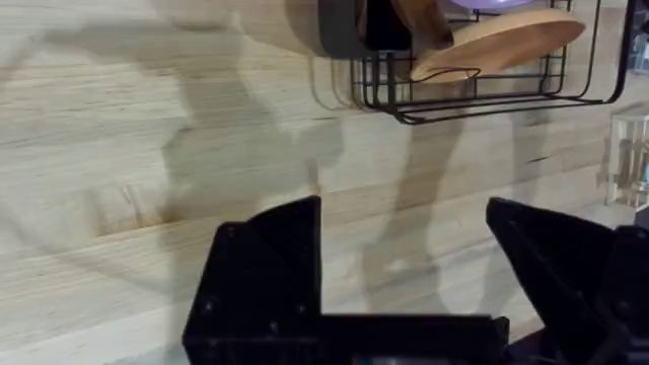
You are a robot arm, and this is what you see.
1. Give me the depth of pixel (238, 69).
A: 15.5 inches
B: 5.3 inches
C: 3.1 inches
D: 9.1 inches
A
2. From this vantage point, how far off is pixel (548, 207)?
A: 45.2 inches
B: 26.7 inches
C: 15.8 inches
B
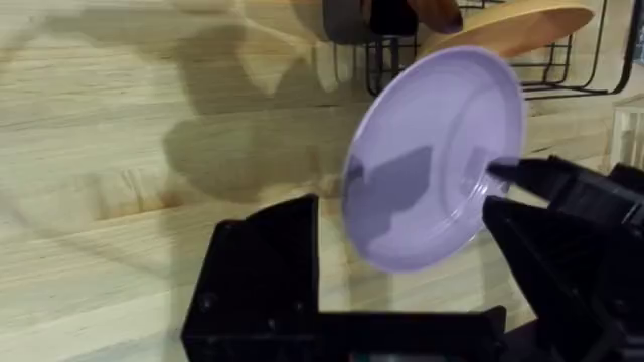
3. Give me the depth of pixel (138, 314).
A: 15.4 inches
B: 69.6 inches
C: 42.1 inches
D: 25.5 inches
A
4. From this vantage point, how far off is pixel (83, 47)?
A: 6.7 inches
B: 1.8 inches
C: 3.5 inches
D: 12.8 inches
D
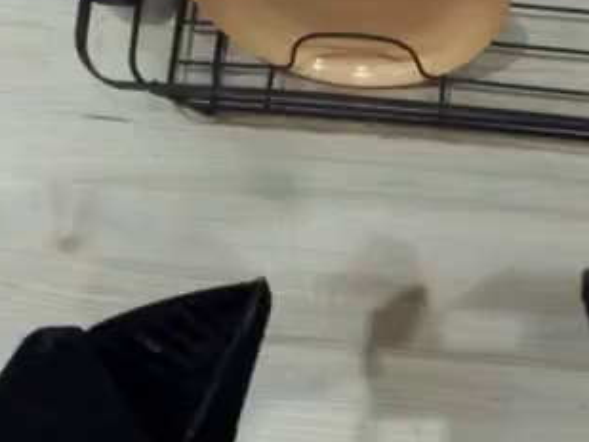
5. Give me the depth of pixel (466, 157).
A: 54.7 inches
B: 17.4 inches
C: 9.8 inches
D: 30.8 inches
B
6. From this vantage point, how far off is pixel (6, 67)?
A: 39.7 inches
B: 20.2 inches
C: 78.0 inches
B
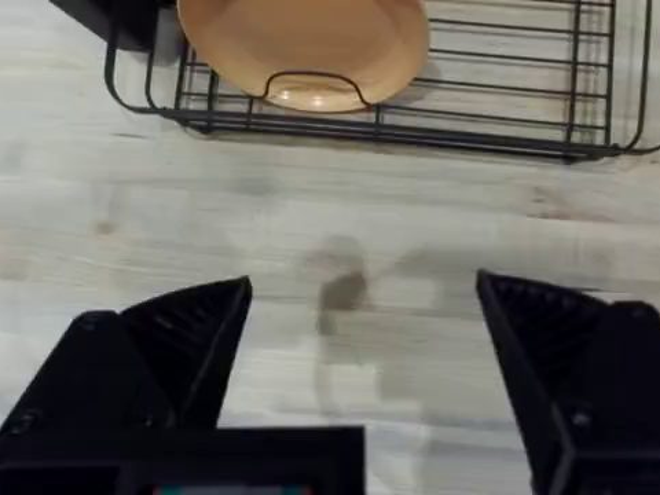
7. Give me the depth of pixel (121, 127).
A: 18.3 inches
B: 35.1 inches
A
8. From this vantage point, how far off is pixel (574, 138)?
A: 9.5 inches
B: 3.0 inches
C: 5.4 inches
D: 16.9 inches
D
